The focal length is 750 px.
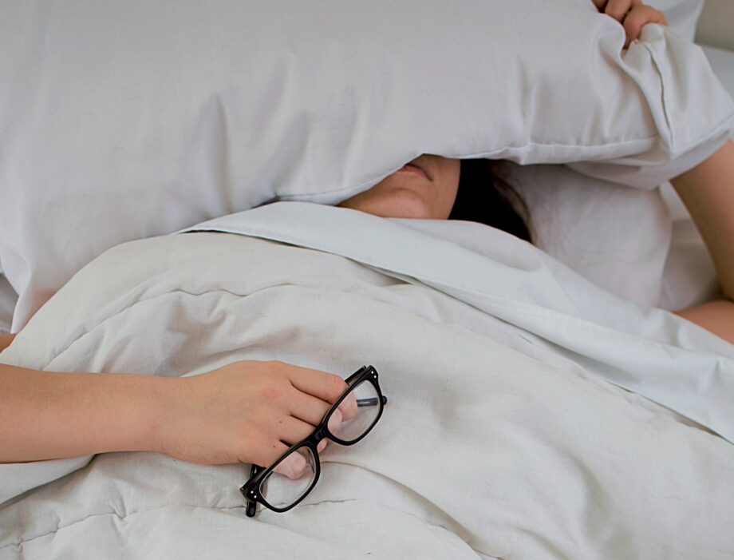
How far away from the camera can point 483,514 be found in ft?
2.14

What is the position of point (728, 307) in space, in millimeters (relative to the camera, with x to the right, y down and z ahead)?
(515, 39, 1074)

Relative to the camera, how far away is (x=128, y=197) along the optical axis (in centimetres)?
80

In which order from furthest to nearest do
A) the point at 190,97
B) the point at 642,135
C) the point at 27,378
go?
the point at 642,135
the point at 190,97
the point at 27,378

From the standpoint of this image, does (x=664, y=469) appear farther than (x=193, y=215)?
No

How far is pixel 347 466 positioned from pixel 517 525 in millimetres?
156

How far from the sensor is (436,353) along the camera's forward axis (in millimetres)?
693

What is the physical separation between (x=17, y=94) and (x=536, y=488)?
632 millimetres

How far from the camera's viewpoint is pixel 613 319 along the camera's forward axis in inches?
35.4

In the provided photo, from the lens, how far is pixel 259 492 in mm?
625

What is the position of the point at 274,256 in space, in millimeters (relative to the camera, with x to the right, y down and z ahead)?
(-93, -23, 751)

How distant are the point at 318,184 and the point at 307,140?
0.05 metres

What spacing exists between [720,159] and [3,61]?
91 centimetres

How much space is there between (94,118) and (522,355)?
489 mm

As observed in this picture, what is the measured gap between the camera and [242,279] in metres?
0.73

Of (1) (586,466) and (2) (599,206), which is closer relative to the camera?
(1) (586,466)

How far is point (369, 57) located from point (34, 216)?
15.3 inches

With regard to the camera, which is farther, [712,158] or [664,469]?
[712,158]

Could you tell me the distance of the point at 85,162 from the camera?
771mm

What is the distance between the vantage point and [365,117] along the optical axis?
82 centimetres

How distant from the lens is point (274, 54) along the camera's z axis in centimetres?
79

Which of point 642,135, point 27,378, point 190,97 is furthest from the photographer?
point 642,135

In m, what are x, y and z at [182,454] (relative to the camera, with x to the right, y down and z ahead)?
(-0.16, 0.15, 0.65)
